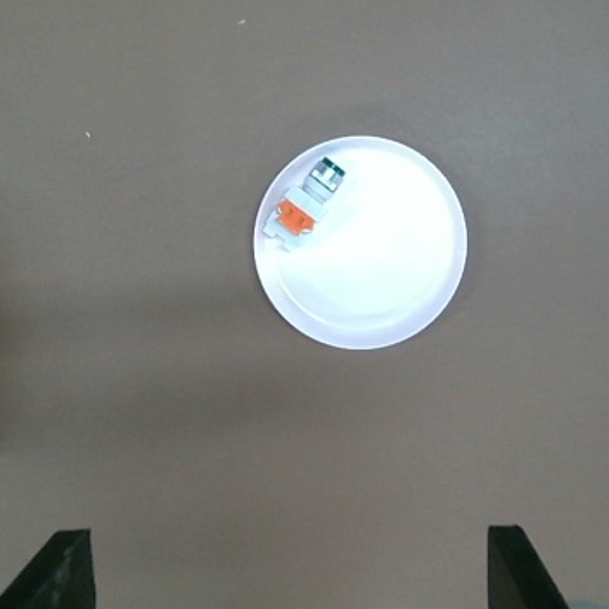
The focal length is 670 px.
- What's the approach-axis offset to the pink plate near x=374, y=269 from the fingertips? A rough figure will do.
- About 44cm.
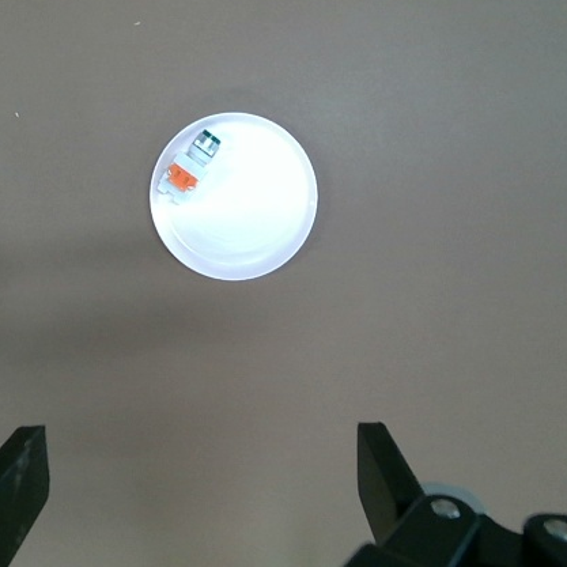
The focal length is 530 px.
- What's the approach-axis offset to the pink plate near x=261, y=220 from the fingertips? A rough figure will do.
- About 44cm.
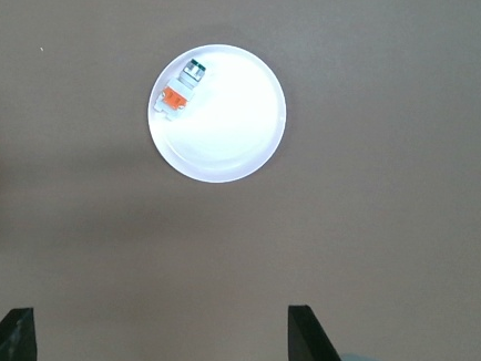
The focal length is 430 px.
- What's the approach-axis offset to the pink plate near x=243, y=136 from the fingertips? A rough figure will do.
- About 44cm.
